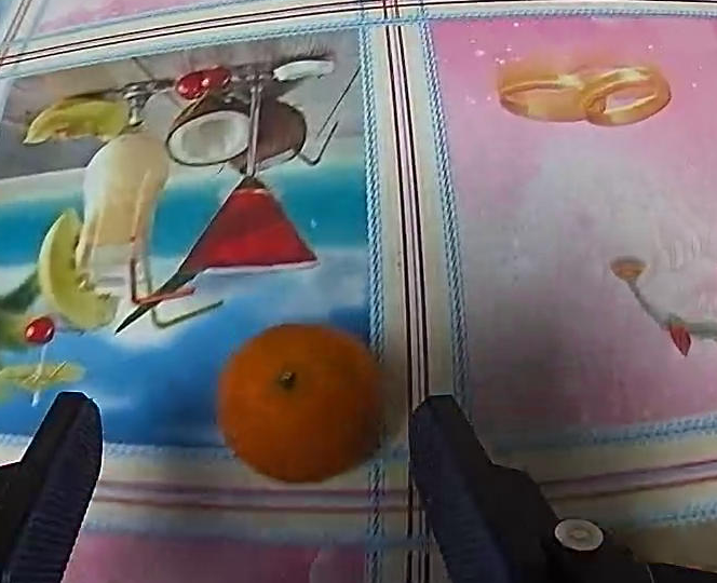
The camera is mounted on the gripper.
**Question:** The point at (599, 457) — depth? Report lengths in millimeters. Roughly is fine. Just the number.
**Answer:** 143

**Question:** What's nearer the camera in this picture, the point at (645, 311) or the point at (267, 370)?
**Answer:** point at (267, 370)

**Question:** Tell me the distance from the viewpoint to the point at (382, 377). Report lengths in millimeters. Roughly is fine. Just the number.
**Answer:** 155

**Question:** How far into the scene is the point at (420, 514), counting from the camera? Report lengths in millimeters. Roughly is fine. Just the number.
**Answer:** 141

